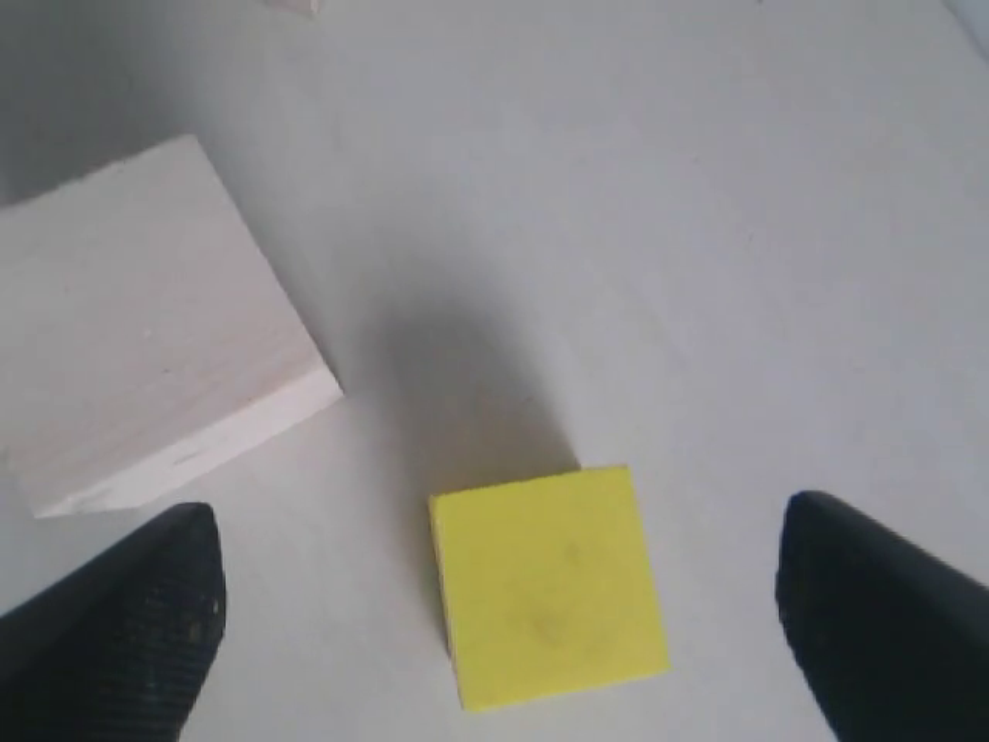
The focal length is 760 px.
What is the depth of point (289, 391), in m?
0.213
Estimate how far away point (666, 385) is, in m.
0.297
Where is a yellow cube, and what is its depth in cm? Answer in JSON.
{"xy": [550, 603], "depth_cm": 21.6}
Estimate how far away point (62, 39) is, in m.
0.302
